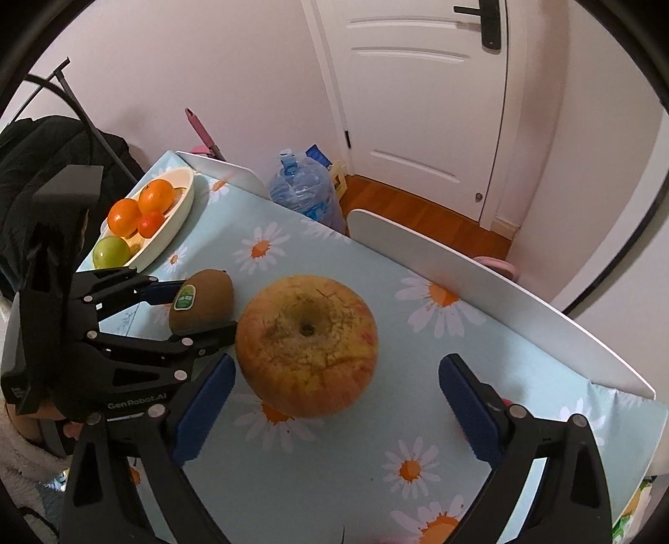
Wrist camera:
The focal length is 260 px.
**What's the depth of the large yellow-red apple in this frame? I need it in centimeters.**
10.1 centimetres

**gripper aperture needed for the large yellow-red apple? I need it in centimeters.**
6.4 centimetres

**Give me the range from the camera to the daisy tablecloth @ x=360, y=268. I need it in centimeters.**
18.2 centimetres

